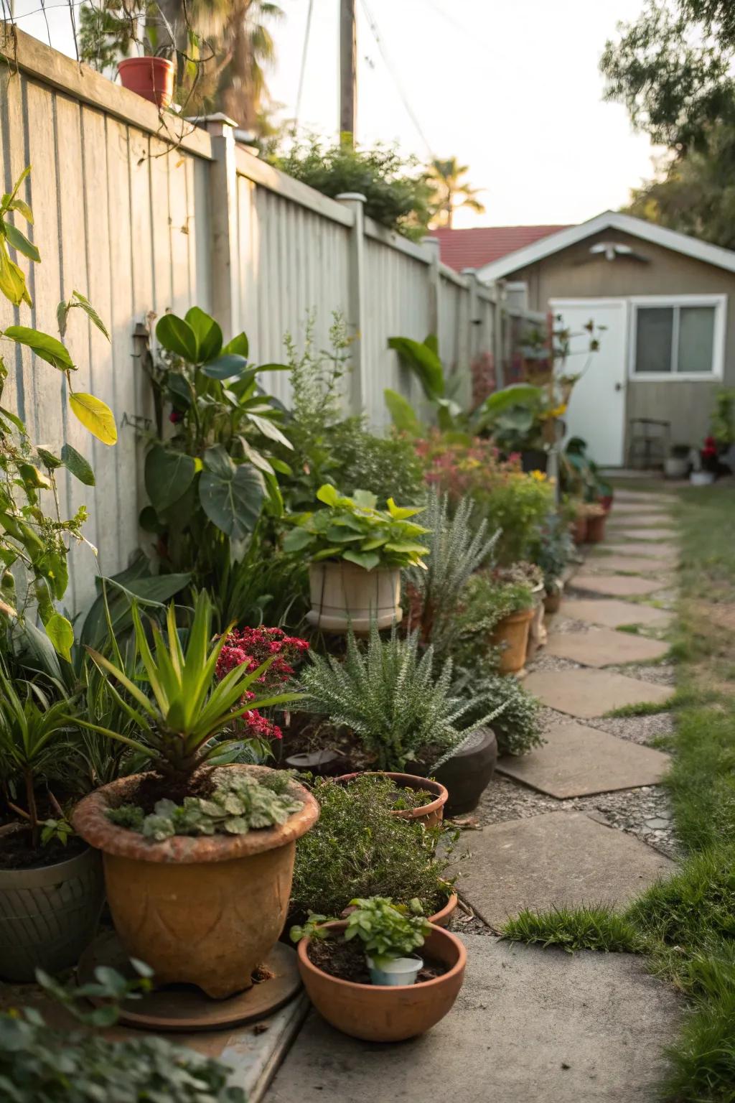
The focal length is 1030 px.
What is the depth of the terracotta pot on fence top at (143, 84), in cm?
369.3
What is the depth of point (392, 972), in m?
2.23
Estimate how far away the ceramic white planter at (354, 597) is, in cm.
375.2
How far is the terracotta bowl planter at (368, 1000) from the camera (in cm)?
218.8
